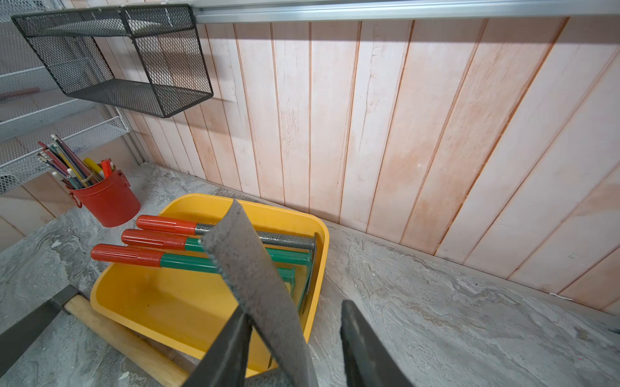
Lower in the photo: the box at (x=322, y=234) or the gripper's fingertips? the gripper's fingertips
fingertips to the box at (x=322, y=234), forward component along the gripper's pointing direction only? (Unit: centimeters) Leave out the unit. 26.3
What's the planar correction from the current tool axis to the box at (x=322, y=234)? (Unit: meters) 0.043 right, then 0.160 down
